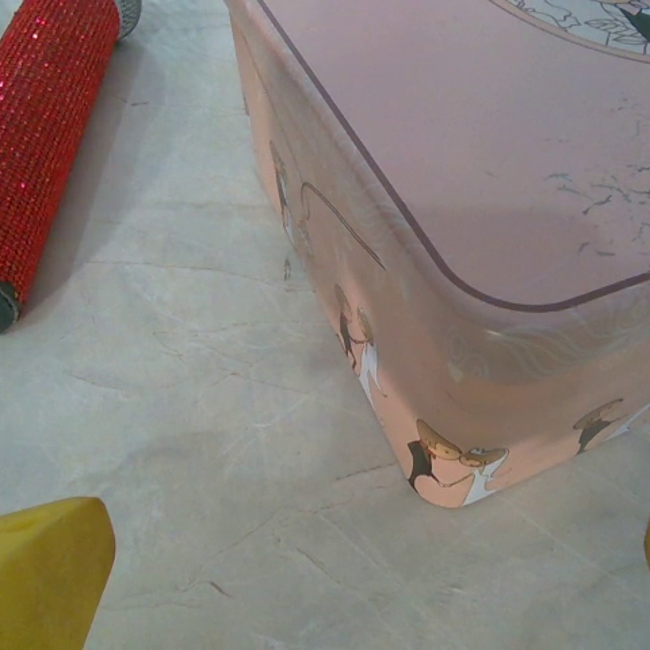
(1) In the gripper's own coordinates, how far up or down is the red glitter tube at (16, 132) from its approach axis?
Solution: up by 5.3cm
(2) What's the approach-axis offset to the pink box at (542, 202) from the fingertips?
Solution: 2.4cm
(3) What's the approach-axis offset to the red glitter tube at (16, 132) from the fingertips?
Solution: 12.8cm
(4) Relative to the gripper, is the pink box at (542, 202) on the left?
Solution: no
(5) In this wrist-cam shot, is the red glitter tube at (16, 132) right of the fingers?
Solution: no
